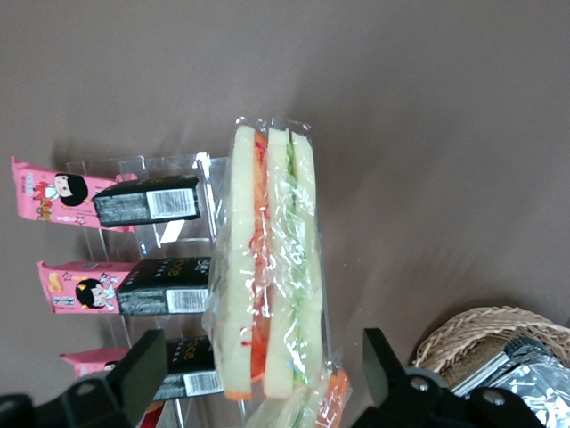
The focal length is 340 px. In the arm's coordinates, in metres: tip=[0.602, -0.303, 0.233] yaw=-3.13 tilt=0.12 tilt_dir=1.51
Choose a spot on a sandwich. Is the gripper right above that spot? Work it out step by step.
Sandwich: pixel (268, 285)
Going straight down, the gripper lands at: (267, 332)
Gap right in the image ≈ 0.000 m
Gap up in the image ≈ 0.017 m
Image right, in the arm's axes = (cos(yaw), sin(yaw)) = (cos(-3.13), sin(-3.13)) = (-1.000, -0.012)
Image up, in the arm's axes = (-sin(yaw), cos(yaw)) = (0.012, -1.000)
Move = gap right × image right + gap up × image up = 0.000 × (-1.000, -0.012) + 0.017 × (0.012, -1.000) = (0.000, -0.017) m
New position = tip + move = (0.602, -0.303) + (0.000, -0.017) = (0.602, -0.320) m
Distance to move = √(0.000² + (-0.017)²) = 0.017 m
Lined up (within 0.02 m)? 0.017 < 0.02, so yes
